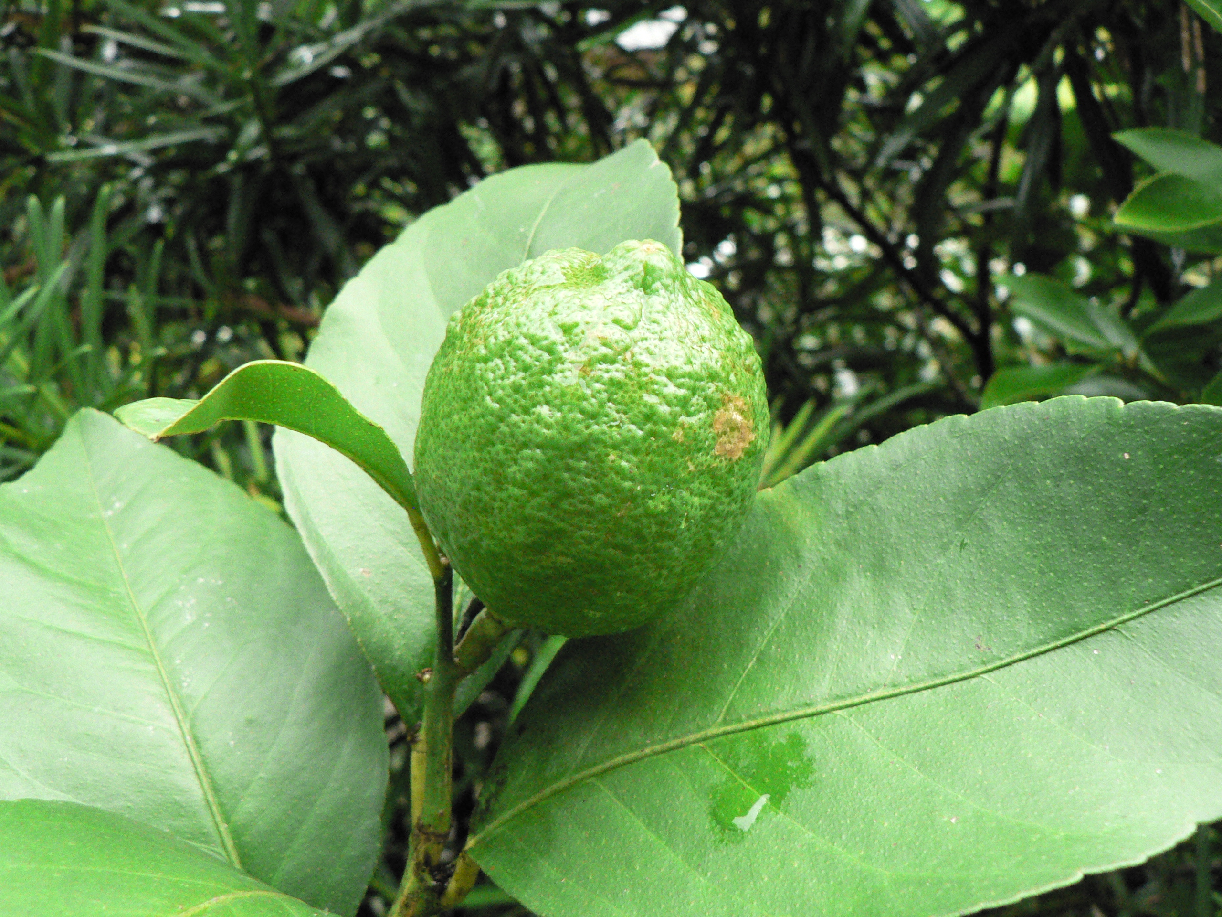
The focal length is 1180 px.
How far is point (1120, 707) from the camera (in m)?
0.178
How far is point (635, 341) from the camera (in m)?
0.184
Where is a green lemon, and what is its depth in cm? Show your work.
Position in the image: (592, 439)
Opposite edges: (537, 626), (650, 241)
Size in the image = sqrt((650 - 537)**2 + (626 - 241)**2) = 401 px
True size ~ 6.3 cm
Depth = focal length * true size / size in the image = 1180 * 6.3 / 401 = 18.5 cm
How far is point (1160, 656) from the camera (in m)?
0.178
